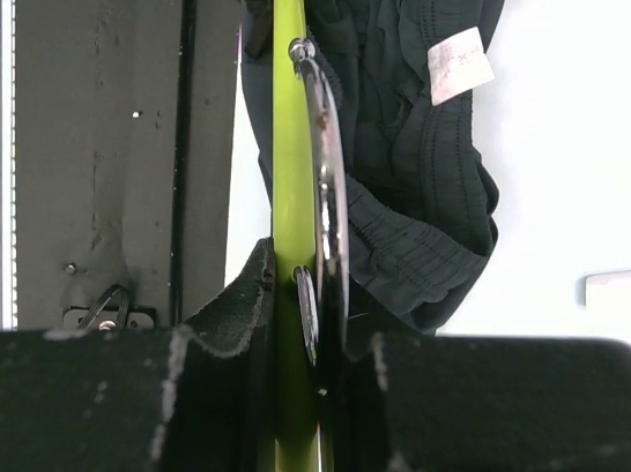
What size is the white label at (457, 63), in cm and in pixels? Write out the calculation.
Actual span ≈ 3.5 cm
Opposite edges: (430, 77), (483, 52)
Span in the image = √((483 − 430)² + (77 − 52)²) = 59 px
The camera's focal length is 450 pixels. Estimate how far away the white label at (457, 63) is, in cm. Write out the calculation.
Distance from the camera = focal length × actual span / span in the image = 450 × 3.5 / 59 = 26.7 cm
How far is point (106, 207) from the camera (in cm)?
34.6
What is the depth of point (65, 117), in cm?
33.4
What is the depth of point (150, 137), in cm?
34.3
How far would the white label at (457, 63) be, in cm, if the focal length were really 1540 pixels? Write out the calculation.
Distance from the camera = focal length × actual span / span in the image = 1540 × 3.5 / 59 = 91.4 cm
